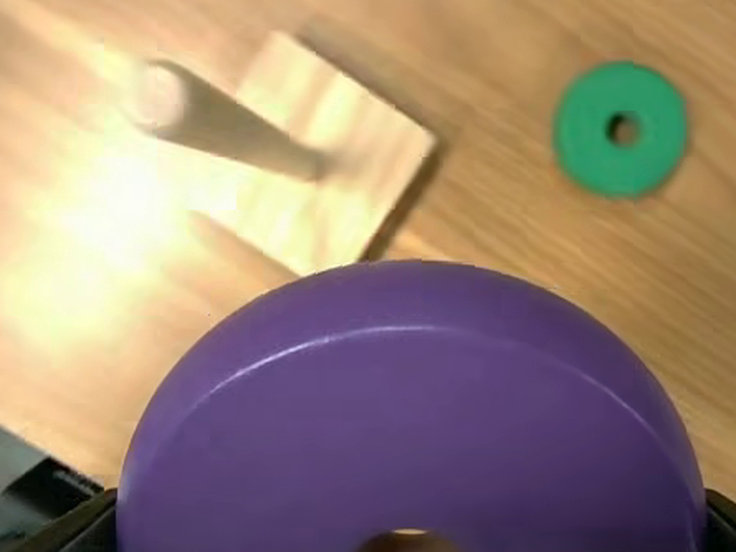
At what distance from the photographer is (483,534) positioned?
0.080 meters

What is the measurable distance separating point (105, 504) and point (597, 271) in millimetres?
259

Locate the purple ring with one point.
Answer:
[407,465]

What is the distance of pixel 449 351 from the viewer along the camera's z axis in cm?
7.3

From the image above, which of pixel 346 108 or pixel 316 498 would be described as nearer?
pixel 316 498

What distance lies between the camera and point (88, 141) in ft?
1.011

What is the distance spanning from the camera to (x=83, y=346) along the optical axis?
12.57 inches

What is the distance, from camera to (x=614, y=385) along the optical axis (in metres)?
0.075

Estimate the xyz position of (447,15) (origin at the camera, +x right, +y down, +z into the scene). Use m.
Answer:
(0.036, -0.118, 0.292)

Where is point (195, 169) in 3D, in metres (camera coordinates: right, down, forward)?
(-0.077, -0.048, 0.295)

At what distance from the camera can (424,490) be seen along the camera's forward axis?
7.8 centimetres

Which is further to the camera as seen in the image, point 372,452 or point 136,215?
point 136,215

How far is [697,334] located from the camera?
30.0cm

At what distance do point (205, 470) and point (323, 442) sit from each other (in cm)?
1.5

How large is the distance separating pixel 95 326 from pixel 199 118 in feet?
0.665

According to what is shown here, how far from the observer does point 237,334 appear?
3.23 inches

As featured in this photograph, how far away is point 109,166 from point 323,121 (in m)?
0.106

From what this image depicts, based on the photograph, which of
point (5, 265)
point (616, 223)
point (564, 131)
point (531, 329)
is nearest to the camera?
point (531, 329)
